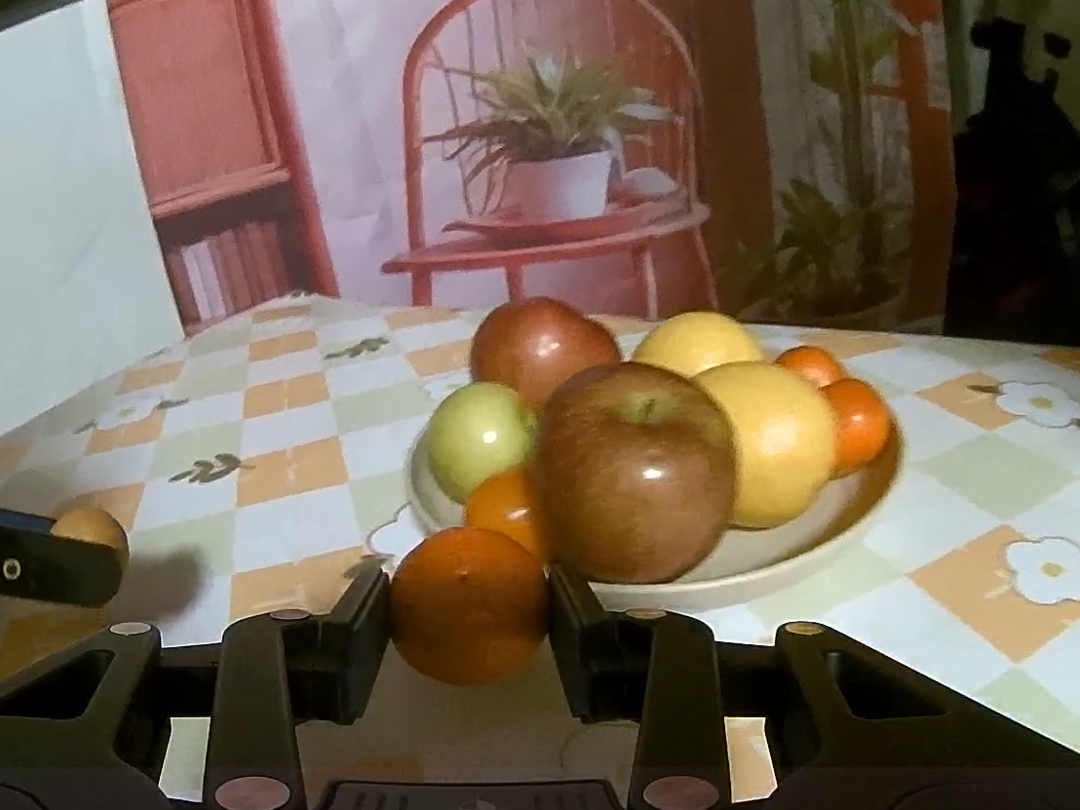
**Question:** I need the actual distance from the green apple seen at column 482, row 427 to the orange seen at column 466, row 598, not the on-screen one.
**Answer:** That's roughly 144 millimetres.

**Question:** I'm about to grab the dark red-green apple seen at column 635, row 453. How wide is it?
**Answer:** I'd estimate 57 millimetres.

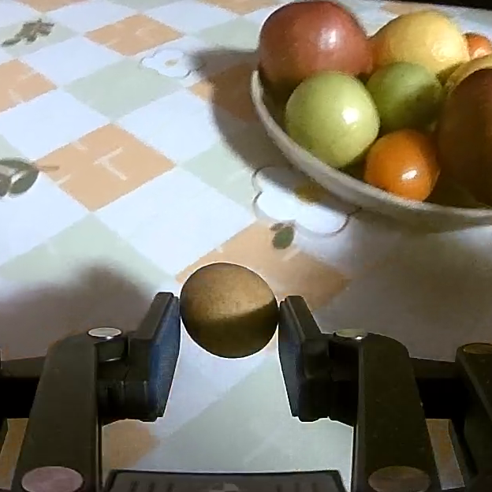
**Question:** I need the actual distance from the small round fruit seen at column 401, row 164 to the bowl seen at column 449, row 210, not the on-screen one.
**Answer:** That's roughly 32 millimetres.

**Question:** I'm about to grab the small round fruit seen at column 401, row 164. How wide is it?
**Answer:** I'd estimate 36 millimetres.

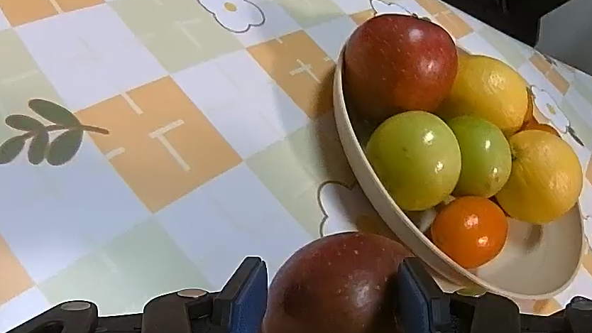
**Question:** I need the actual distance from the green apple seen at column 412, row 150 to the dark red apple seen at column 401, row 61, not the on-screen one.
**Answer:** That's roughly 47 millimetres.

**Question:** I'm about to grab the green apple seen at column 412, row 150. How wide is it?
**Answer:** I'd estimate 42 millimetres.

